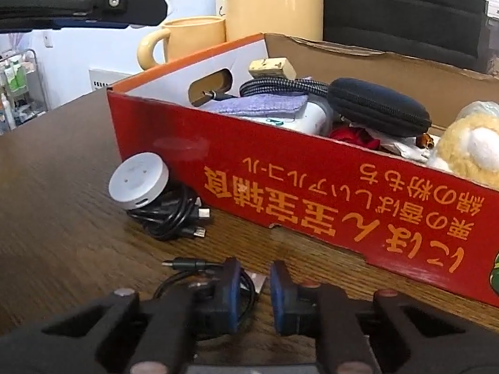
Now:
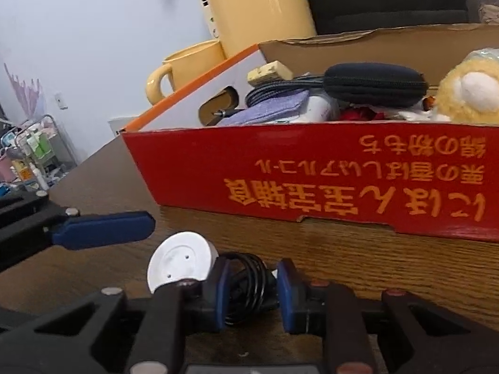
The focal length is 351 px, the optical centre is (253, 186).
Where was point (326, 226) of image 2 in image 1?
[297, 239]
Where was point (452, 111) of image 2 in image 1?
[453, 159]
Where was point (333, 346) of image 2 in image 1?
on the gripper
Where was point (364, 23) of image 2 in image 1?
[374, 42]
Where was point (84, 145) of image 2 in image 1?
[59, 88]
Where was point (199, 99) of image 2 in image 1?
[193, 74]
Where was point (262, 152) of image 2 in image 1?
[253, 151]
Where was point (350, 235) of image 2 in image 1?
[319, 255]
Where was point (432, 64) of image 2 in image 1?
[433, 102]
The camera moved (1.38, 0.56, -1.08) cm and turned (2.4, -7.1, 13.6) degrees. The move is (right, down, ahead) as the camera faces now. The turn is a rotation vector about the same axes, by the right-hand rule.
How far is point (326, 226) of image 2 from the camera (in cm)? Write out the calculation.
Same point in image 1: (297, 239)
Lens distortion: small
Corrected for the turn = (297, 239) rotated by (-2.4, 7.1, -13.6) degrees = (356, 238)
Shift in x = 356 - 326 = 30 px
Pixels from centre = 356 - 253 = 103 px
Depth = (focal length · move right - pixels from centre · move ahead) / shift = (351 · 1.38 - 103 · (-1.08)) / 30 = (484.38 - (-111.24)) / 30 = 595.62 / 30 = 19.9 cm
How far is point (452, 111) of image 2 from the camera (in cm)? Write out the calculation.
Same point in image 1: (453, 159)
Lens distortion: too large to triangulate
Depth ≈ 16.2 cm
